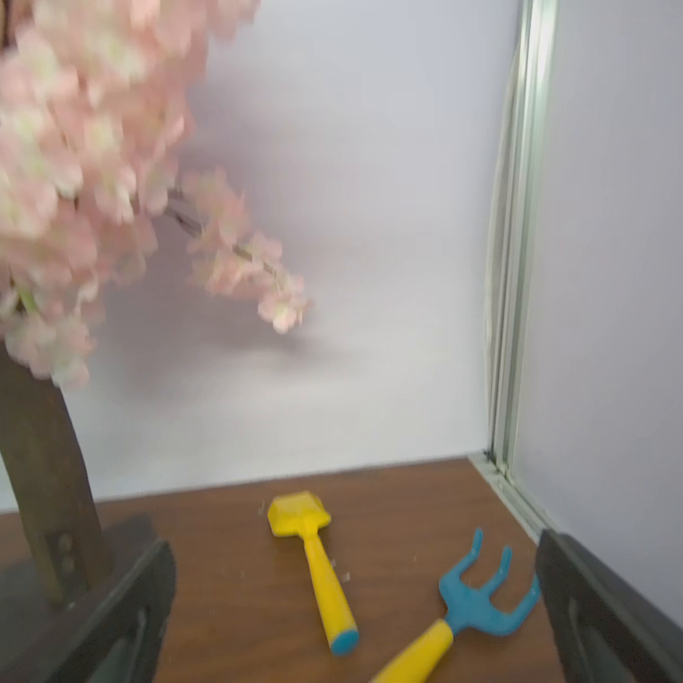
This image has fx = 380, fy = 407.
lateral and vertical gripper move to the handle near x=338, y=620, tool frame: 0.2 cm to the left, 24.5 cm down
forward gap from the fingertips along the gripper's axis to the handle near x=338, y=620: 12.6 cm
